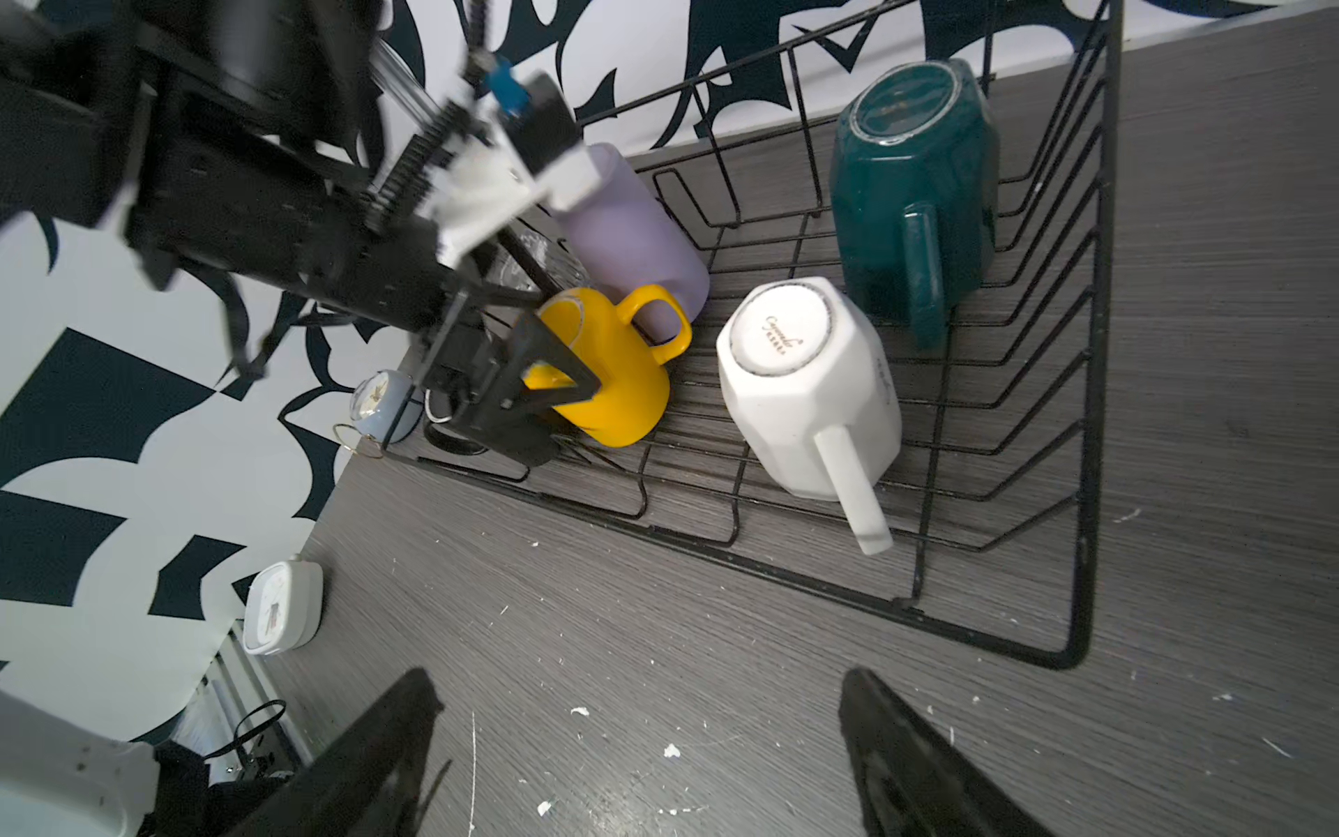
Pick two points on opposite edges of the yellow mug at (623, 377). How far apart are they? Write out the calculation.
Real span ≈ 10.2 cm
Edge pixels: (612, 302), (633, 444)
Apparent span = √((633 − 612)² + (444 − 302)²) = 144 px
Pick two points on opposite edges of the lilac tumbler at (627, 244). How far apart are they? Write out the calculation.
Real span ≈ 7.0 cm
Edge pixels: (588, 275), (666, 214)
Apparent span = √((666 − 588)² + (275 − 214)²) = 99 px
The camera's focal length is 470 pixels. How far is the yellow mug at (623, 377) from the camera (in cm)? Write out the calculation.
Depth = focal length × real span ÷ apparent span = 470 × 10.2 ÷ 144 = 33.3 cm
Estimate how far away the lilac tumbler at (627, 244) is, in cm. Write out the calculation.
Depth = focal length × real span ÷ apparent span = 470 × 7.0 ÷ 99 = 33.2 cm
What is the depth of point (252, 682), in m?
0.569
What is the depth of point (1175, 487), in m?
0.224
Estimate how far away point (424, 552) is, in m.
0.499
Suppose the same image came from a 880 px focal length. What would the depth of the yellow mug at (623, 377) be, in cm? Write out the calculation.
Depth = focal length × real span ÷ apparent span = 880 × 10.2 ÷ 144 = 62.3 cm
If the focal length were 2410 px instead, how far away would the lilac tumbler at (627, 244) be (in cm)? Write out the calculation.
Depth = focal length × real span ÷ apparent span = 2410 × 7.0 ÷ 99 = 170.4 cm
